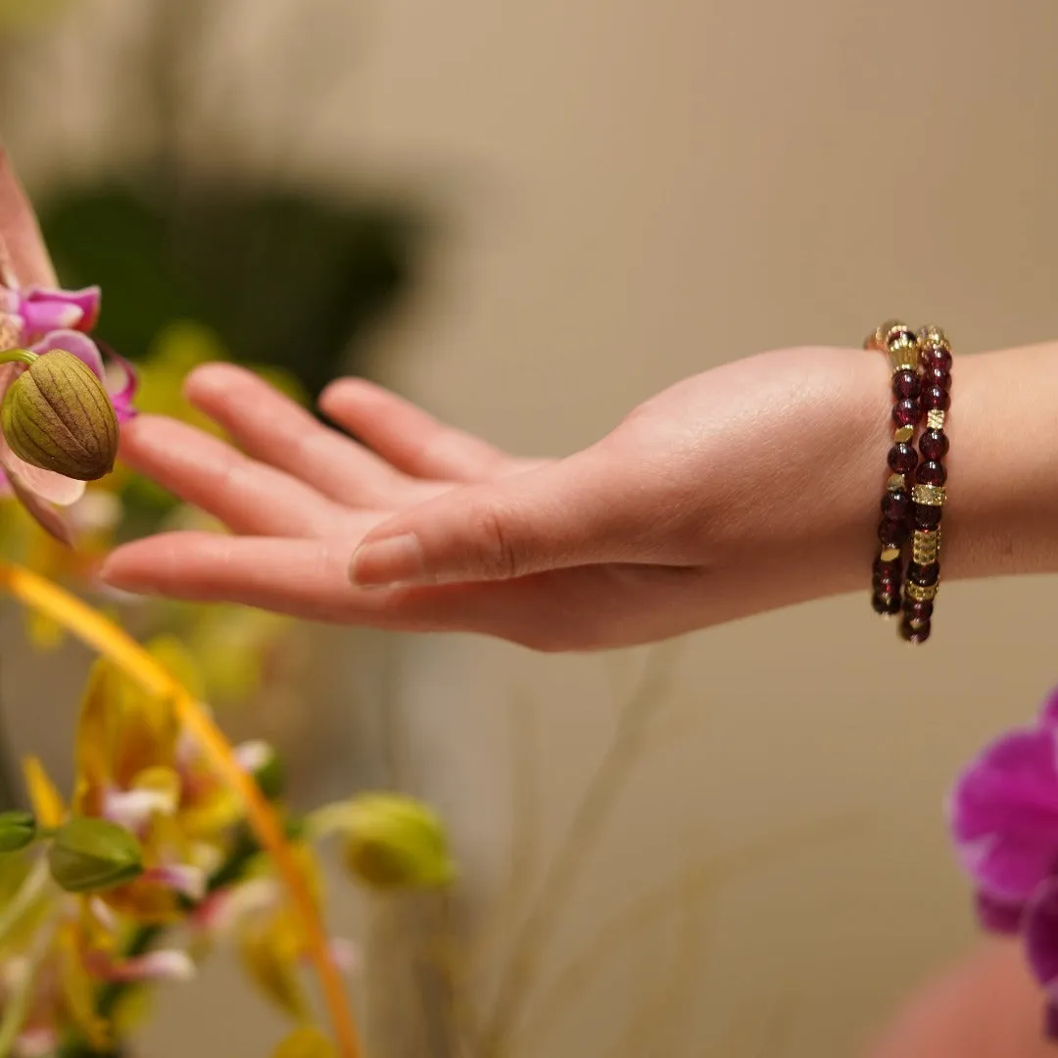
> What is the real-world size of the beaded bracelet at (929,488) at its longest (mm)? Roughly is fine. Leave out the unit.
65
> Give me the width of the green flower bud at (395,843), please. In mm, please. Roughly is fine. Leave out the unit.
20
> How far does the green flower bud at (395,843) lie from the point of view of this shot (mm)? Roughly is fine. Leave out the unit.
348
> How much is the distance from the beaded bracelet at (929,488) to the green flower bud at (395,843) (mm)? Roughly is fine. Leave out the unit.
130
